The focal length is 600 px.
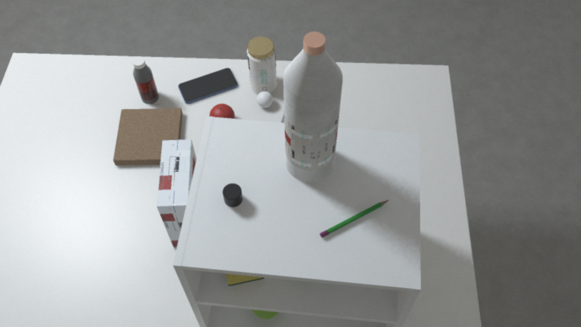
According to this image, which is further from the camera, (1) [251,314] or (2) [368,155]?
(1) [251,314]

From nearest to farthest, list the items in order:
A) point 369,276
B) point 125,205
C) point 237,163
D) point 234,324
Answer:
point 369,276 < point 237,163 < point 234,324 < point 125,205

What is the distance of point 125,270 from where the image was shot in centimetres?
135.5

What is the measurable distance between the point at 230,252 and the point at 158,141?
603 mm

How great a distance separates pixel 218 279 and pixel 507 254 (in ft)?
4.56

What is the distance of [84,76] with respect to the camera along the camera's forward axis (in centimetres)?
165.8

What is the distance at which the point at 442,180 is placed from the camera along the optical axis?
4.836 feet

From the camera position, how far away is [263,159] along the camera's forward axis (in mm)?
1091

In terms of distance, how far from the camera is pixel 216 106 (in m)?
1.53

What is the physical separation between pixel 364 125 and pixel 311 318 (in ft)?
1.75

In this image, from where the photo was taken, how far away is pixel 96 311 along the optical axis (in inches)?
51.34

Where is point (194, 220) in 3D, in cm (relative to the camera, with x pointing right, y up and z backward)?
(-16.3, -9.7, -102.6)

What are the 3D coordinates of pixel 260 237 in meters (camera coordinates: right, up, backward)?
(-0.050, -0.124, -1.008)

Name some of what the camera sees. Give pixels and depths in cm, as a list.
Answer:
- bottle (144,81): 152.7 cm
- cylinder (232,194): 101.9 cm
- box (145,135): 152.1 cm

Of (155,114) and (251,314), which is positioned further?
(155,114)

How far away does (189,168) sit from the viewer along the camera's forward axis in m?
1.26

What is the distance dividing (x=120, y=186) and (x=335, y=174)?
0.64m

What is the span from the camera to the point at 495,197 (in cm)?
230.8
